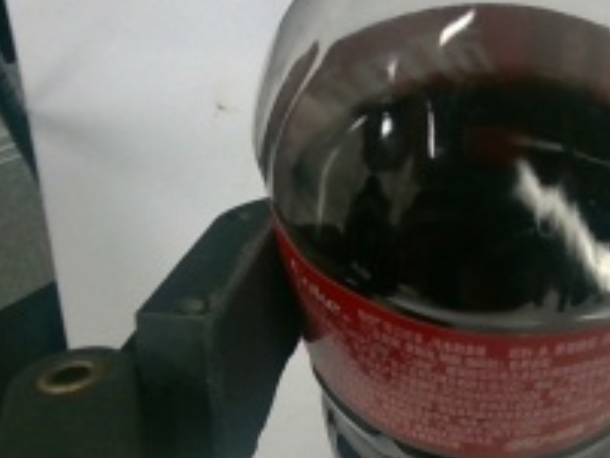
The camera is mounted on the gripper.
distant one of the spot at pixel (447, 435), the spot at pixel (13, 238): The spot at pixel (13, 238)
farther from lens, the spot at pixel (135, 56) or the spot at pixel (526, 407): The spot at pixel (135, 56)
camera depth of the spot at pixel (135, 134): 31.1 centimetres
